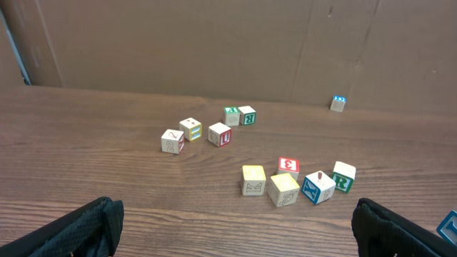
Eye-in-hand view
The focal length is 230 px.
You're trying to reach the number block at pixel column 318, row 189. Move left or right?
right
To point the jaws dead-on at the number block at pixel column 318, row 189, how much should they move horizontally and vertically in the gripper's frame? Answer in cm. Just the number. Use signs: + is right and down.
[12.0, 13.7]
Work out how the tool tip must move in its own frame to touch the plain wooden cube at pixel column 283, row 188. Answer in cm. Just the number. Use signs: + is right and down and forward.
[7.1, 13.1, 16.9]
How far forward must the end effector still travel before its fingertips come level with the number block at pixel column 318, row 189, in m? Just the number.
0.174
